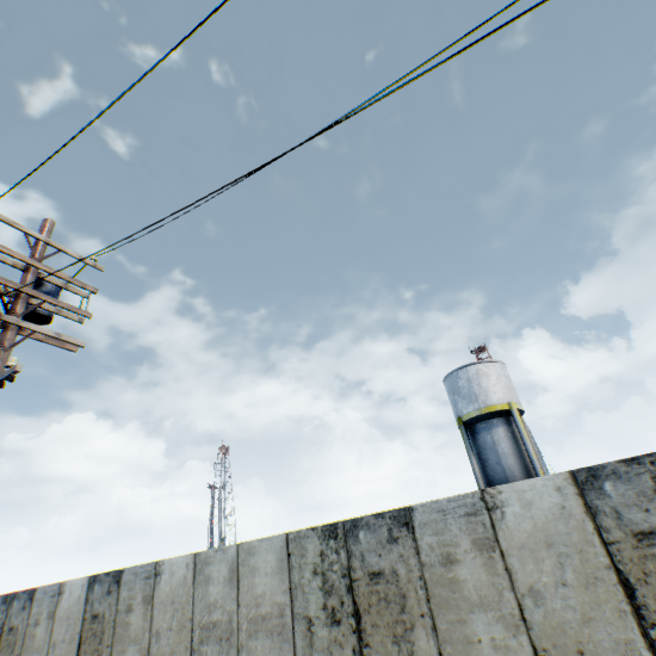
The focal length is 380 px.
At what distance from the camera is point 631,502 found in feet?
15.5

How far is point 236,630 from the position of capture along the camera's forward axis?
6941 millimetres

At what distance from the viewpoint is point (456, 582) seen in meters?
5.41

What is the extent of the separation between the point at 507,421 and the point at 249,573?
19395 mm

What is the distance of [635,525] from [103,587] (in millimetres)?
10832

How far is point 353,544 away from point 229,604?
113 inches

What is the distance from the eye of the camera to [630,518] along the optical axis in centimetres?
468

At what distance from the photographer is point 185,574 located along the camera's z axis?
8045mm

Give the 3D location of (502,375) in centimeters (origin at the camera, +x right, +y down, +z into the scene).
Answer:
(1096, 300, 2364)

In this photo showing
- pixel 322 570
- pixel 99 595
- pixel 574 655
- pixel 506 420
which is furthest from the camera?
pixel 506 420

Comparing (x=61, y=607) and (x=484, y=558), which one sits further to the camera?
(x=61, y=607)

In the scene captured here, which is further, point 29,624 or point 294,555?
point 29,624

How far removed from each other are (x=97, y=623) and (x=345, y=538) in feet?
22.3

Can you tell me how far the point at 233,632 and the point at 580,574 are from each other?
5871 millimetres

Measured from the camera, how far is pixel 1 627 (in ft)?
35.1

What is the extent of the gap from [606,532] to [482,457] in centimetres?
1915

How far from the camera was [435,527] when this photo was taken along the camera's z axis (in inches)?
229

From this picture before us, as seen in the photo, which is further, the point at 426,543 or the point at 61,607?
the point at 61,607

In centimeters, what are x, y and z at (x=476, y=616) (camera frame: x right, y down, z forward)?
(202, 390, 514)

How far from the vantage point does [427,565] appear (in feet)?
18.7

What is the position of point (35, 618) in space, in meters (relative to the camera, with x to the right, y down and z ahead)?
(-7.56, 7.54, 10.09)

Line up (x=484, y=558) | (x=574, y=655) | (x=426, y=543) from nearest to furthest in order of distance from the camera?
(x=574, y=655) < (x=484, y=558) < (x=426, y=543)

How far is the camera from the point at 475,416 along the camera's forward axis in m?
22.8
